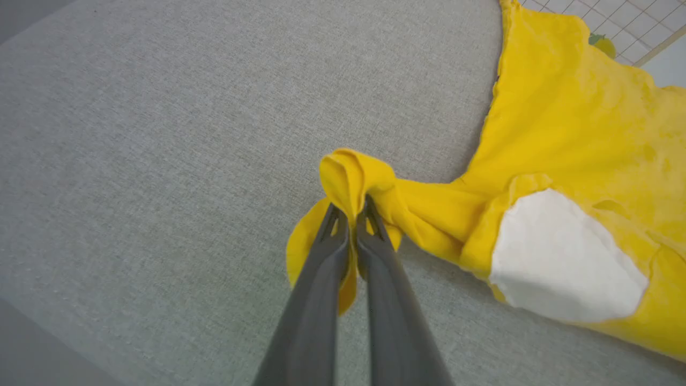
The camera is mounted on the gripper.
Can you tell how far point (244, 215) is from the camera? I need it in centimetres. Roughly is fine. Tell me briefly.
The range from the camera to point (244, 215) is 14 centimeters.
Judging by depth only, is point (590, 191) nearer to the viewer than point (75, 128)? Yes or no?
no
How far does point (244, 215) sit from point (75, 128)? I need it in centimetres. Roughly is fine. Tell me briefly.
The Euclidean distance from point (75, 128) to point (244, 215) measures 11 centimeters.
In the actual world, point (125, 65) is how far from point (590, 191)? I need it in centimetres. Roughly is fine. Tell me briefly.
From point (125, 65) to point (590, 191) it is 32 centimeters.
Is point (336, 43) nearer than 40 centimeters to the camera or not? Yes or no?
yes
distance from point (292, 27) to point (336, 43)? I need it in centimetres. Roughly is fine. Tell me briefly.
The estimated distance from point (336, 43) to point (292, 27) is 4 centimeters.
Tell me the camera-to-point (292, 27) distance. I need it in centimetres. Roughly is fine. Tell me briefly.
The camera is separated from point (292, 27) by 20 centimeters.
